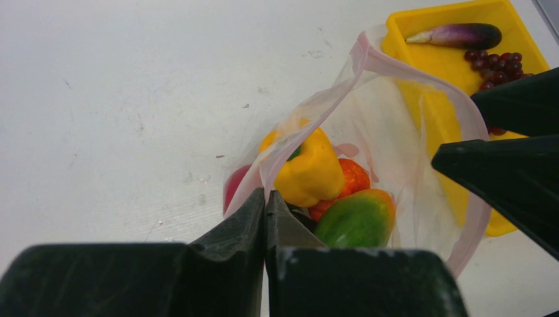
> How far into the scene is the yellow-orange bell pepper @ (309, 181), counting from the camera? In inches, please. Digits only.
9.6
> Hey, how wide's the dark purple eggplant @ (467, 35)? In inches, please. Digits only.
1.5
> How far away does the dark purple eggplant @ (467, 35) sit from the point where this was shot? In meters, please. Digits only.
0.504
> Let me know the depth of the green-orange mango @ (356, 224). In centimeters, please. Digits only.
23.3
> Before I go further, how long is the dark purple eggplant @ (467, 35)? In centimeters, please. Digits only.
16.5
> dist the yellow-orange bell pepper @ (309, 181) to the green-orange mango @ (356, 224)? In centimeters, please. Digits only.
5.1
